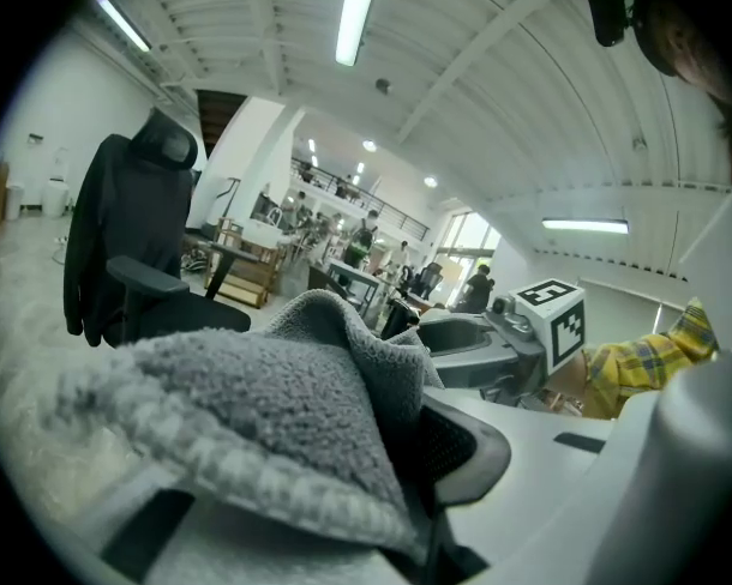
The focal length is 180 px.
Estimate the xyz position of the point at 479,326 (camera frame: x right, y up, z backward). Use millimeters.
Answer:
(132, -40, -188)

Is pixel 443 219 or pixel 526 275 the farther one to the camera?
pixel 443 219

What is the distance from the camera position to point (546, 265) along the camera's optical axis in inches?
116.80

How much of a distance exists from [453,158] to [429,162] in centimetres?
37.0

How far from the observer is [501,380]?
0.137 metres

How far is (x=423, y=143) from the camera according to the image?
2.157 m

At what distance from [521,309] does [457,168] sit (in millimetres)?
3216

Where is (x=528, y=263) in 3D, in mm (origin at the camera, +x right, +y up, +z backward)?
(3878, 736, -3404)

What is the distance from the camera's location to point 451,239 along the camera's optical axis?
18.771 feet

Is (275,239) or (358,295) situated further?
(358,295)

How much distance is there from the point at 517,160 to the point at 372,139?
6.509ft

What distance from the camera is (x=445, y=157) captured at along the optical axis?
2242mm

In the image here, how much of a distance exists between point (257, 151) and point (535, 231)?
4.841m

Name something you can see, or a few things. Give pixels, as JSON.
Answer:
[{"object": "purple cloth", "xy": [263, 420]}]

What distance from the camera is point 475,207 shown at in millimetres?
2734

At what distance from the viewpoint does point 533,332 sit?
0.134 metres

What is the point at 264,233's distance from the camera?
1.686m

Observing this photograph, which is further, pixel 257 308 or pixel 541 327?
pixel 257 308
